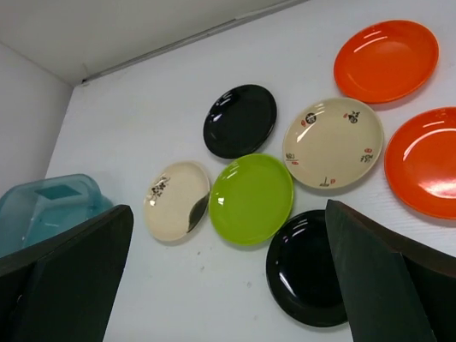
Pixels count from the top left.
Prompt: In a vertically flipped version of this photo, is the cream plate @ (333, 144) on the right or left?
A) right B) left
Response: A

Prompt: If someone blew on the cream plate @ (333, 144) from the side facing the middle of the photo, which way would it drift in the image, left or right?
A) left B) right
Response: B

